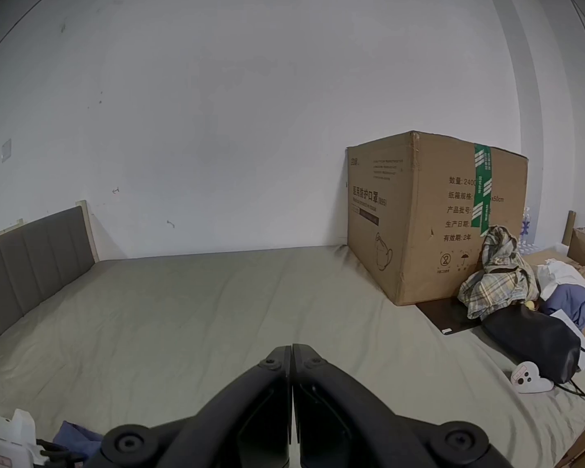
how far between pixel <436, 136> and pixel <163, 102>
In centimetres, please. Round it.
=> ~120 centimetres.
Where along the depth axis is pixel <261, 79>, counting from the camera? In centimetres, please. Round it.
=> ~97 centimetres.
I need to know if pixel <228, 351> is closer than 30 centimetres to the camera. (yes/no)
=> No.
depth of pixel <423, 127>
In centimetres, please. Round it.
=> ~106 centimetres.
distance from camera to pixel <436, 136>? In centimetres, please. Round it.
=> ~50 centimetres.
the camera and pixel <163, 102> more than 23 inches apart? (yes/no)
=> Yes.
